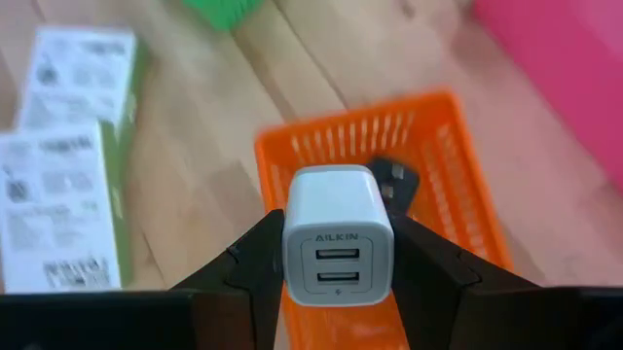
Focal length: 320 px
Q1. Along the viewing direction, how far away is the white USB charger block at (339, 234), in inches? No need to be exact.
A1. 3in

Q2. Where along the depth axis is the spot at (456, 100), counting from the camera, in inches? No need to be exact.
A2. 6in

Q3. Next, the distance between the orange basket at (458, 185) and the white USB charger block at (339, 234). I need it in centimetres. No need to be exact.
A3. 11cm

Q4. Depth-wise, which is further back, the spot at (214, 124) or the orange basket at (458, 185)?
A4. the spot at (214, 124)

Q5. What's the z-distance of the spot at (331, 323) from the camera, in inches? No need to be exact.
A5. 8in

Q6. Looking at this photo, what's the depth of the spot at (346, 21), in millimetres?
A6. 246mm

